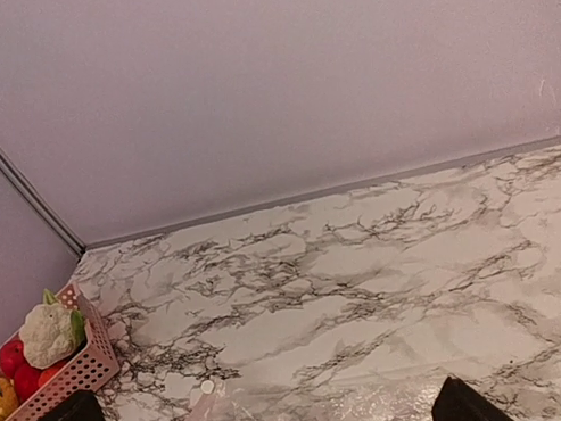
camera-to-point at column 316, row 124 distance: 24.2 inches.
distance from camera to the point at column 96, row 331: 22.7 inches.
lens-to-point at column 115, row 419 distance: 19.1 inches.
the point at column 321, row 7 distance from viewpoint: 19.2 inches.
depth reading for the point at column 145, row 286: 27.2 inches.
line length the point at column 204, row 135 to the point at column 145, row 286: 11.7 inches.
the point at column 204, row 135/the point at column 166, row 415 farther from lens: The point at column 204, row 135.
